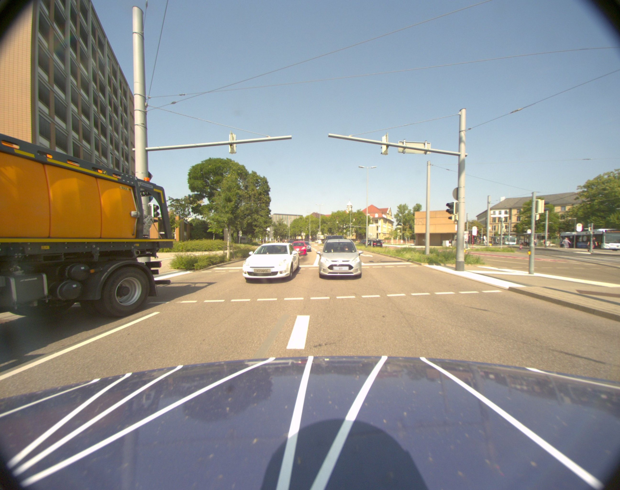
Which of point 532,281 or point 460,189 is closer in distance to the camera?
point 532,281

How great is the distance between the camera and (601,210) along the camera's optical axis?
60.4 m

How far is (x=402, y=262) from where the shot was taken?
14669 millimetres

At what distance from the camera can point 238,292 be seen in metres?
7.29

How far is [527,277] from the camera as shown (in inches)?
359

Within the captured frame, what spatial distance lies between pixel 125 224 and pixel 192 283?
485 cm

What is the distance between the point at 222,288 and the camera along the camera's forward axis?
794cm

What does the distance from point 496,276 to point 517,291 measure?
3128mm

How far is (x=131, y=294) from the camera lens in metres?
4.83

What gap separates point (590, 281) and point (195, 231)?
176 ft

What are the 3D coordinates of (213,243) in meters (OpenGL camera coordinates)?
(-12.76, 0.55, -28.38)

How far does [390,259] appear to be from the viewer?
16.6m

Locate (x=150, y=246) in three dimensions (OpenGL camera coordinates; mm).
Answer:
(-3922, 19, -5301)

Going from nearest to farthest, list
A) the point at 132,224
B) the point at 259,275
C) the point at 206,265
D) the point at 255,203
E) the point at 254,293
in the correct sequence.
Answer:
the point at 132,224
the point at 254,293
the point at 259,275
the point at 206,265
the point at 255,203

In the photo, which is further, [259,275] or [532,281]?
[532,281]

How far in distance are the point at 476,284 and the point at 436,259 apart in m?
6.11

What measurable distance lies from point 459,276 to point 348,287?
520 cm

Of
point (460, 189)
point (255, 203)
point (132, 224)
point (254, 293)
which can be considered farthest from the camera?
point (255, 203)

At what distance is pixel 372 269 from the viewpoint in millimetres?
11882

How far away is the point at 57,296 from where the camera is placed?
3579 millimetres

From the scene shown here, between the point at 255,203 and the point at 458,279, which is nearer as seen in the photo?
the point at 458,279

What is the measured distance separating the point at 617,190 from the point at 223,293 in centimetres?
9620

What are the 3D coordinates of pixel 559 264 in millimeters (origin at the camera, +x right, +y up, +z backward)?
(16201, -1089, -14201)
